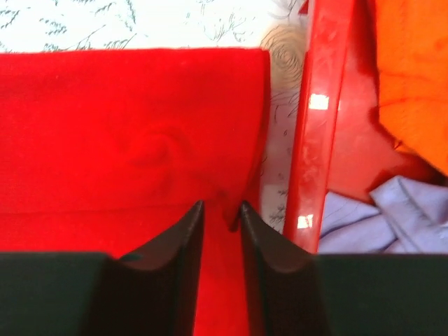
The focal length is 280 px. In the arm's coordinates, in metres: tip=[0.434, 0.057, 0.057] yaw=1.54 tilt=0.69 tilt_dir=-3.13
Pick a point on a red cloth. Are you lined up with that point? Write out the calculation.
Red cloth: at (117, 138)
Going straight down, the gripper lands at: (224, 190)
Offset right in the picture ~ -0.069 m
Offset up in the picture ~ 0.034 m
Picture right, in the arm's axes = (cos(yaw), sin(yaw)) = (cos(1.54), sin(1.54)) = (0.031, 1.000)
Picture up, in the arm's axes = (-sin(yaw), cos(yaw)) = (-1.000, 0.031)
Move = offset right * picture right + offset up * picture up = -0.069 * (0.031, 1.000) + 0.034 * (-1.000, 0.031) = (-0.036, -0.068) m
Goal = tip + move = (0.434, 0.057) + (-0.036, -0.068) = (0.398, -0.011) m
Distance to move = sqrt((-0.036)**2 + (-0.068)**2) = 0.077 m
Lined up (within 0.02 m)? 0.077 >= 0.02, so no
